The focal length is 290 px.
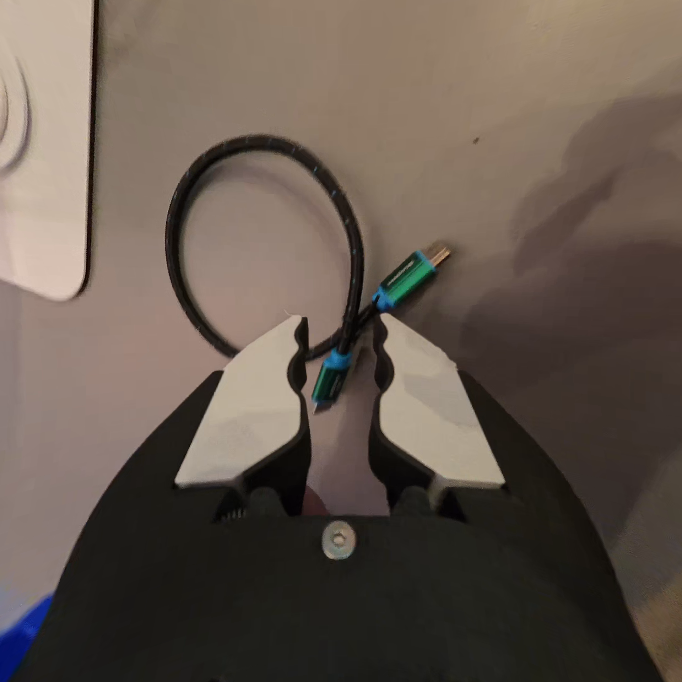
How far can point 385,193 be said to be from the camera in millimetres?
149

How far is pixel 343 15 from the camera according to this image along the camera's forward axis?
0.14 metres

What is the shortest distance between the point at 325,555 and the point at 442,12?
0.20 meters

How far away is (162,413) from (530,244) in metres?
0.26

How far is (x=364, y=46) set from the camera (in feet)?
0.45

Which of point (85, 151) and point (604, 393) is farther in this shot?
point (85, 151)

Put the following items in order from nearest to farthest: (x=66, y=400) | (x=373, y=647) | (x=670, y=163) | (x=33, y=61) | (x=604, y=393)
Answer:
1. (x=373, y=647)
2. (x=670, y=163)
3. (x=604, y=393)
4. (x=33, y=61)
5. (x=66, y=400)

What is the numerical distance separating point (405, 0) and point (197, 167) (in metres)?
0.13

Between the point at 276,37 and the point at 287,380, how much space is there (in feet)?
0.57

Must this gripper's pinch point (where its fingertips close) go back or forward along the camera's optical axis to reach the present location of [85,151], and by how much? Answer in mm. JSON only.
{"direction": "forward", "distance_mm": 34}

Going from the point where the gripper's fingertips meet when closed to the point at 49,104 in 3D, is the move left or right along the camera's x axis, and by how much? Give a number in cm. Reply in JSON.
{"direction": "left", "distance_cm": 17.8}

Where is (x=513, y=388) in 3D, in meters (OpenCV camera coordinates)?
(0.094, 0.026, 0.156)

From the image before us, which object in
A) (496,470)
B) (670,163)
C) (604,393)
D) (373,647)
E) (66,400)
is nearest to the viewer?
(373,647)

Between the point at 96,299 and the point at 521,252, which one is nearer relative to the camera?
the point at 521,252

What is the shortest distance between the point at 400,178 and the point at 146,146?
0.500ft

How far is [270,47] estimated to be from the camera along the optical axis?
0.474 feet

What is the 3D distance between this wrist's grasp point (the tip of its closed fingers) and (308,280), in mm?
41

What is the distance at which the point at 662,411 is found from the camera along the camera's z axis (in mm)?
143

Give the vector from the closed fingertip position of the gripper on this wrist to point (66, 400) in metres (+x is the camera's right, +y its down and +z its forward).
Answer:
(-0.226, 0.059, 0.093)

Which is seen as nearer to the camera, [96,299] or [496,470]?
[496,470]

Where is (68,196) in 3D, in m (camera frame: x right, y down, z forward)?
(-0.178, -0.094, 0.187)

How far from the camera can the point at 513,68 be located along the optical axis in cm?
12.5

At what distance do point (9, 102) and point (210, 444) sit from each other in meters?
0.26

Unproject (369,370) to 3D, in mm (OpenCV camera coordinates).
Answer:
(17, 18, 172)

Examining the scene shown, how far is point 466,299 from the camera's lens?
0.15 m

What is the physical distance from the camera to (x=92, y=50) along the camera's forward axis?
162mm

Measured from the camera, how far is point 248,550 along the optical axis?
0.05 metres
